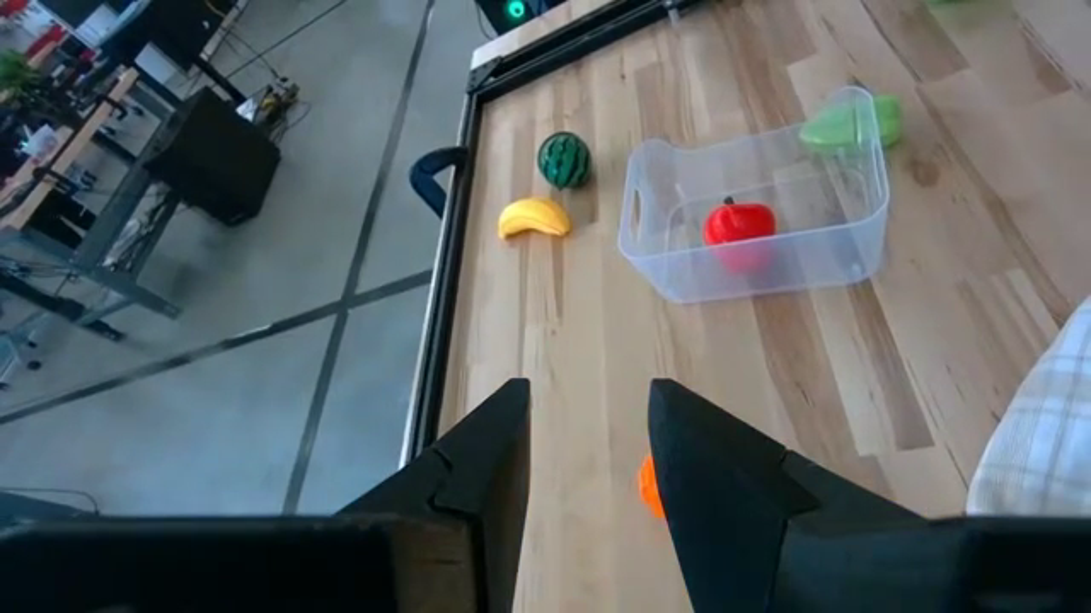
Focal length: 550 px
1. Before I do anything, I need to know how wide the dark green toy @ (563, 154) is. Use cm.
6
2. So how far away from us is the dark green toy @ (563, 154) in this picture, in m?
0.61
